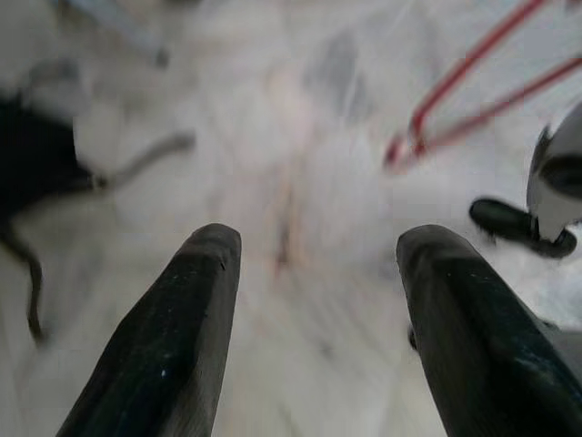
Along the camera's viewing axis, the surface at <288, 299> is 821 millimetres out.
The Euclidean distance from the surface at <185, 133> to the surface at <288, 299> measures 505 millimetres.
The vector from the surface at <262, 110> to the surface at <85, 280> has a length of 622 millimetres.
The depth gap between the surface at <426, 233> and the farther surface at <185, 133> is 869 millimetres.
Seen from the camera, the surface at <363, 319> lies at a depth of 776 millimetres.
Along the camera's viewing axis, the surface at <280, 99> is 929 millimetres out.
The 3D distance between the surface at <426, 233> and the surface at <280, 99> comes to 891 millimetres.
